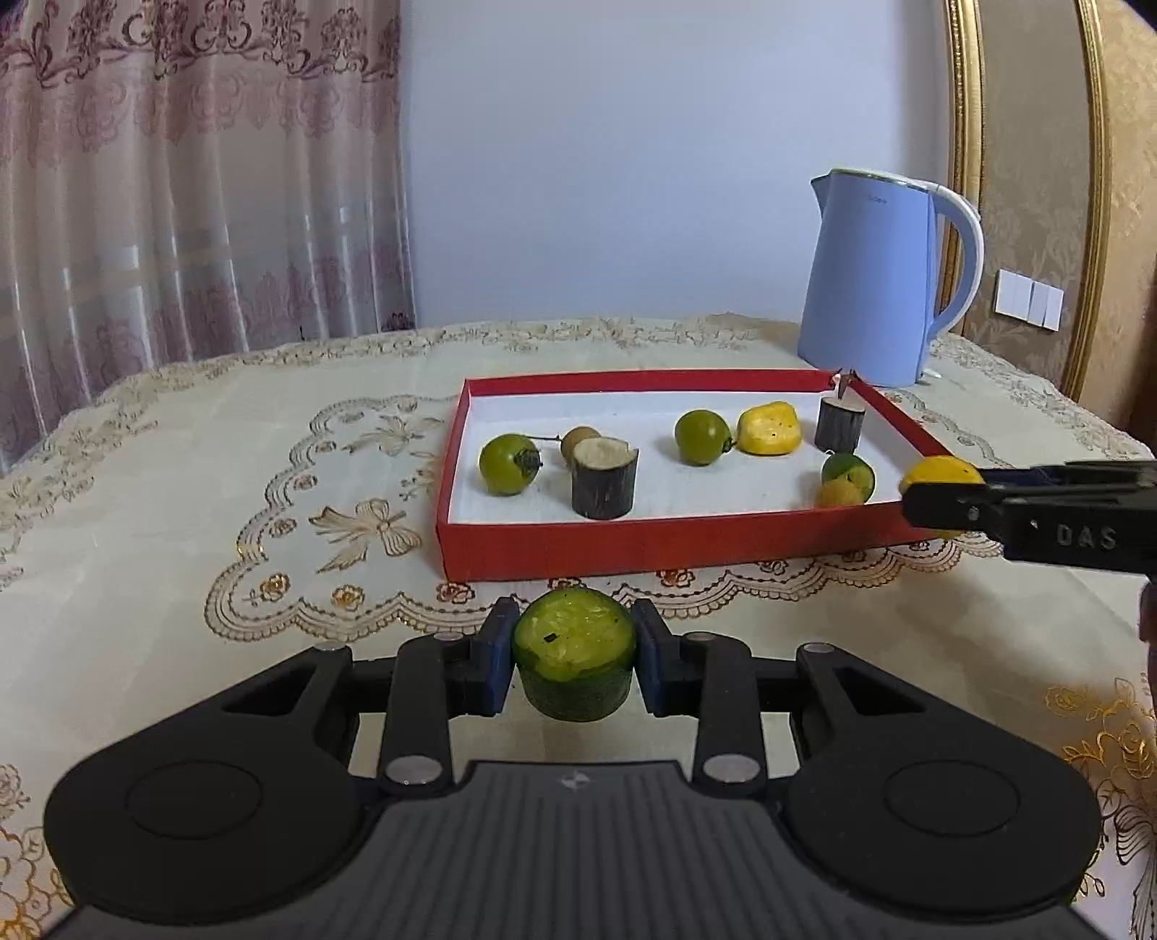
Operator: Is the green fruit @ (x=507, y=461) small enough across to fit a 8 cm opening? Yes or no?
Robot: Yes.
Operator: Hey, which is nearer the camera, the red-rimmed white tray or the green fruit @ (x=507, y=461)?
Robot: The red-rimmed white tray.
Operator: Could you estimate how far the cream embroidered cloth is from the camera (centimetres)?
Robot: Roughly 29.5 cm.
